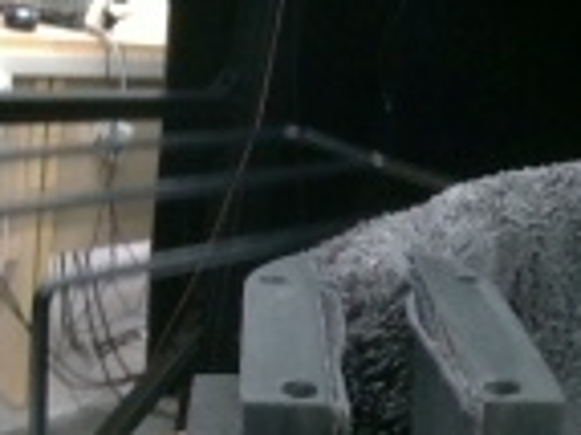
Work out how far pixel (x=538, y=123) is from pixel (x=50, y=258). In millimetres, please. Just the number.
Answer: 944
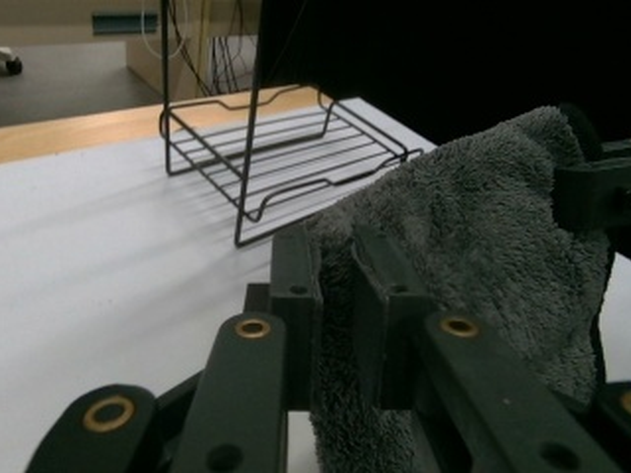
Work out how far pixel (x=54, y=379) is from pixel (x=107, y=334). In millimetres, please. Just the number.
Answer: 36
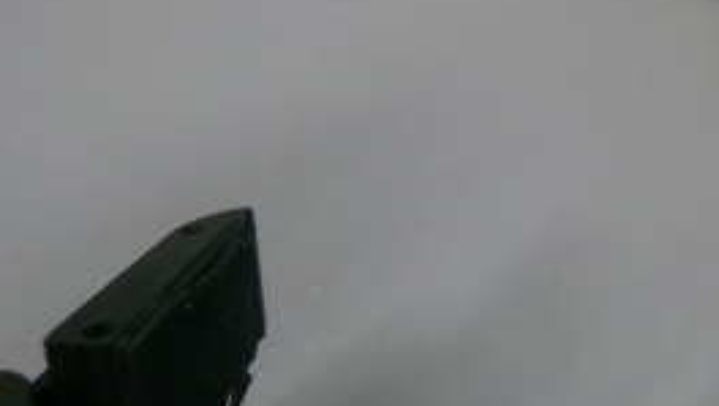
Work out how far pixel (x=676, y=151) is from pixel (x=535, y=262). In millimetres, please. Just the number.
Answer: 67
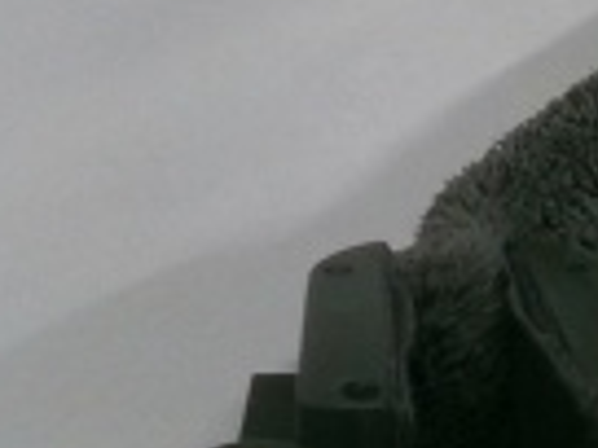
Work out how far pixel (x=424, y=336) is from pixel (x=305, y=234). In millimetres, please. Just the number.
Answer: 38
